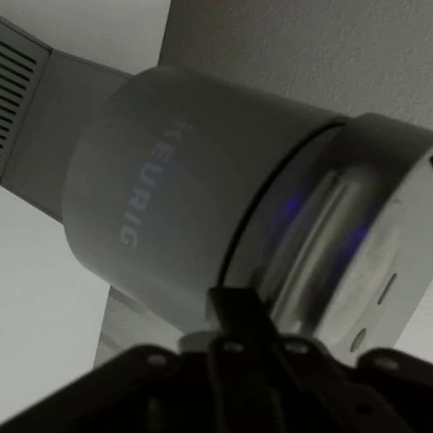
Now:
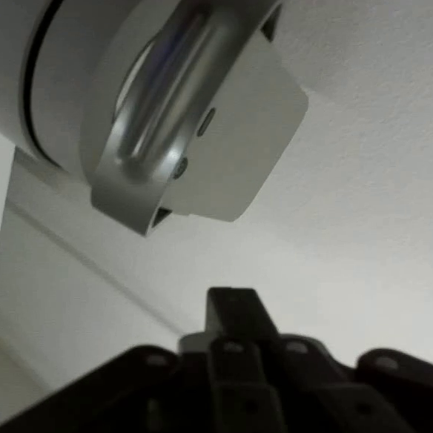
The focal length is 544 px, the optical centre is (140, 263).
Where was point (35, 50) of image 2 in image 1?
[226, 245]
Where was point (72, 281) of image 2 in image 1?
hidden
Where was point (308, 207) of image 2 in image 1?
[425, 329]
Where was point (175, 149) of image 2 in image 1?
moved
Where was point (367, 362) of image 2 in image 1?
on the gripper
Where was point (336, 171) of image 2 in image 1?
out of view
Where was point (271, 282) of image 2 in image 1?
hidden
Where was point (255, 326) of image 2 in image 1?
on the gripper
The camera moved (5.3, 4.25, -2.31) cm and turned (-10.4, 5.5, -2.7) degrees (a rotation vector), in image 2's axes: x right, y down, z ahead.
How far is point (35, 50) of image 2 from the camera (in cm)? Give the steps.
Match in image 1: (226, 245)
Lens distortion: small
With the camera's turn undone = (226, 245) rotated by (10.4, -5.5, 2.7) degrees = (177, 148)
Parallax in x = 177 − 35 = 142 px
Pixels from centre = 177 − 140 = 37 px
Depth = (focal length × move right − pixels from centre × move ahead) ÷ parallax = (544 × 5.3 − 37 × (-2.31)) ÷ 142 = (2883.2 − (-85.47)) ÷ 142 = 2968.67 ÷ 142 = 20.9 cm
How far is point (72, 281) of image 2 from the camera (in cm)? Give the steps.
Match in image 1: hidden, so can't triangulate
Estimated depth ≈ 96.2 cm
